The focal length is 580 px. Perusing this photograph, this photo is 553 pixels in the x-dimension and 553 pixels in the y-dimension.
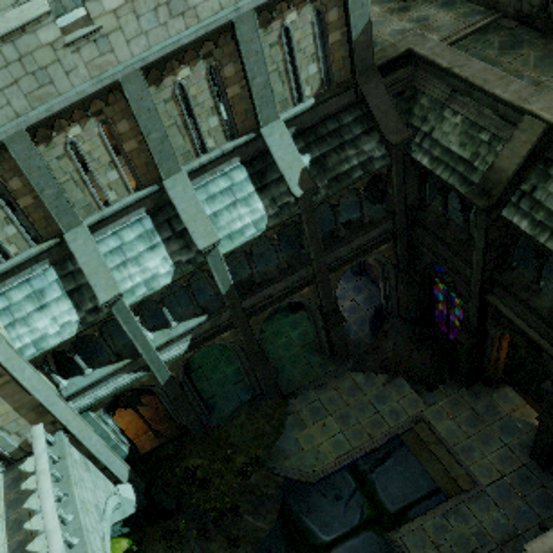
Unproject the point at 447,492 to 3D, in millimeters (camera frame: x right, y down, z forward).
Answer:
(5525, 7246, 20740)

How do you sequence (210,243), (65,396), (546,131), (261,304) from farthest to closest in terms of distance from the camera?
1. (261,304)
2. (65,396)
3. (210,243)
4. (546,131)

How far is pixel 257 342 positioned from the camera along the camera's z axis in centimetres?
2131

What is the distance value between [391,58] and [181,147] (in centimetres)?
684

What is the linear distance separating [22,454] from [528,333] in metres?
15.2

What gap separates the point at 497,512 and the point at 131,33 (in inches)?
713

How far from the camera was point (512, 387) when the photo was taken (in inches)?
894

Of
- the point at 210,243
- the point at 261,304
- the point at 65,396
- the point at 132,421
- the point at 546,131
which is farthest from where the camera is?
the point at 132,421

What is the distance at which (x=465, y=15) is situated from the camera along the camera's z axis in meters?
19.5

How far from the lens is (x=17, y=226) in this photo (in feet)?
49.1

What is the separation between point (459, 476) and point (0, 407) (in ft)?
49.7

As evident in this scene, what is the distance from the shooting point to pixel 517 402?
873 inches

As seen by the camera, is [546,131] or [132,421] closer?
[546,131]

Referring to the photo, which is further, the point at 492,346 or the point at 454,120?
the point at 492,346

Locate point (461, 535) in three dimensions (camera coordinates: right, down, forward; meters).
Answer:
(5.65, 8.19, 19.61)

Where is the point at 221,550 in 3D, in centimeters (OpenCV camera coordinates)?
(-207, 968, 2051)

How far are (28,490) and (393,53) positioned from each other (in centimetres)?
1682

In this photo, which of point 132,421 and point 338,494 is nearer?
point 338,494

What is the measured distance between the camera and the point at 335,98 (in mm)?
17733

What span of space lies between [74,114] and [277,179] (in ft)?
20.8

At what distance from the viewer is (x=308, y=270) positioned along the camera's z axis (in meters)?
20.1

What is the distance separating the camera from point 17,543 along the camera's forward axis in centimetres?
1486

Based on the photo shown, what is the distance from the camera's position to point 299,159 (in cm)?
1709
